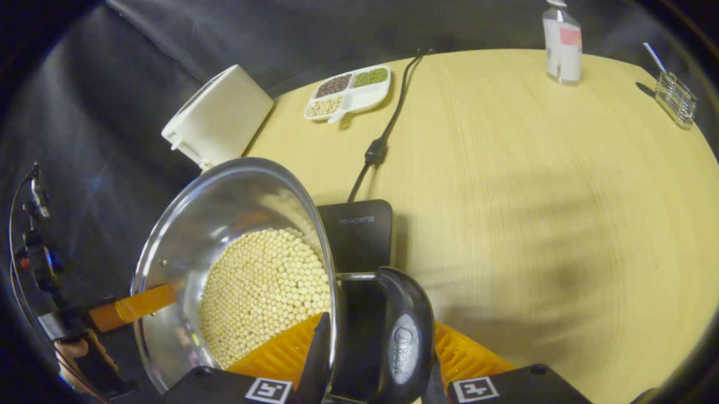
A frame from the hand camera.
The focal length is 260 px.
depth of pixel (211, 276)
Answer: Roughly 9.1 inches.
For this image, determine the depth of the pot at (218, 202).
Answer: Roughly 8.9 inches.
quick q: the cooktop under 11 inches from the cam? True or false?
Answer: True.
